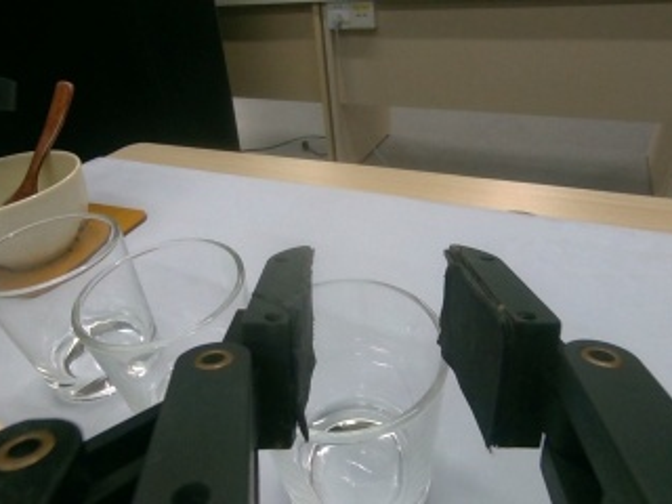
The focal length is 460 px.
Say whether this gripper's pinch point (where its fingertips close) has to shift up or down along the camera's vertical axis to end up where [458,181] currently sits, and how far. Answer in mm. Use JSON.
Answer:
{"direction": "up", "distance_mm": 80}

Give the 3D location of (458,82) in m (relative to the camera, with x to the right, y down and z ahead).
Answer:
(0.415, -0.572, 1.541)

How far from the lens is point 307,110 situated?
110.41 inches

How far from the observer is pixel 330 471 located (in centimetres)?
14.2

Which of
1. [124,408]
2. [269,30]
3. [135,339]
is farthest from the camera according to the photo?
[269,30]

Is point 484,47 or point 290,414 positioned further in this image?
point 484,47

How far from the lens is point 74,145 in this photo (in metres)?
1.163

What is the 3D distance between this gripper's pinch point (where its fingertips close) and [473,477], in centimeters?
13.8

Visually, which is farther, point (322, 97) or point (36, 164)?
point (322, 97)

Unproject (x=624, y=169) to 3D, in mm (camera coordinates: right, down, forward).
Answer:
(1177, -338, 1846)

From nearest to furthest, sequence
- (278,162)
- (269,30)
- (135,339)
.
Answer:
(135,339) → (278,162) → (269,30)

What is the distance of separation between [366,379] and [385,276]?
12.6 cm

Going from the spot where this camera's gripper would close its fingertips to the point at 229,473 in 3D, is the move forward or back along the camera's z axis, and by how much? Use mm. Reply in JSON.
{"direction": "back", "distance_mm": 64}

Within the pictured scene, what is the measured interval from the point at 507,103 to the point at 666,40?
1.459ft

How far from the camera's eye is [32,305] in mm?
210

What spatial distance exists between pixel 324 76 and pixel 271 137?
810 mm

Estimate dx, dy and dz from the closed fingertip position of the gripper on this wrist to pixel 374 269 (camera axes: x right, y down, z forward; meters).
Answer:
(0.019, 0.006, 0.221)

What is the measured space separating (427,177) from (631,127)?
7.227 feet

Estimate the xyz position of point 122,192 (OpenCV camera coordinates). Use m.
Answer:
(-0.227, -0.064, 0.486)

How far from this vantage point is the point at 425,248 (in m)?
0.349

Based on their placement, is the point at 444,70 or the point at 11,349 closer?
the point at 11,349

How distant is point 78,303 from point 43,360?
6.7 cm

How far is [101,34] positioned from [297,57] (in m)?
0.751

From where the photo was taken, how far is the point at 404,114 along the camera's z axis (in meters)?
2.571

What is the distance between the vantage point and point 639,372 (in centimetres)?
6.3

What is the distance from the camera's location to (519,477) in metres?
0.199

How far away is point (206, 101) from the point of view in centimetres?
149.7
